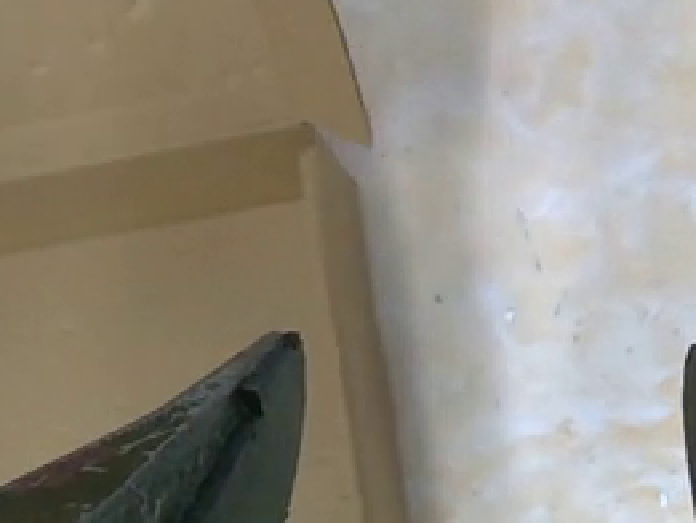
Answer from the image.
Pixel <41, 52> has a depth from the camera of thirty-two centimetres.
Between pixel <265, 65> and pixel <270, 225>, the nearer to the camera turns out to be pixel <265, 65>.
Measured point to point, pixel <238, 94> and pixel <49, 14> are six centimetres apart.
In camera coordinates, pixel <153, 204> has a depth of thirty-eight centimetres.
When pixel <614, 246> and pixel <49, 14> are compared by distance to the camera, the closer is pixel <49, 14>.
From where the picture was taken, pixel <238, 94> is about thirty-three centimetres away.
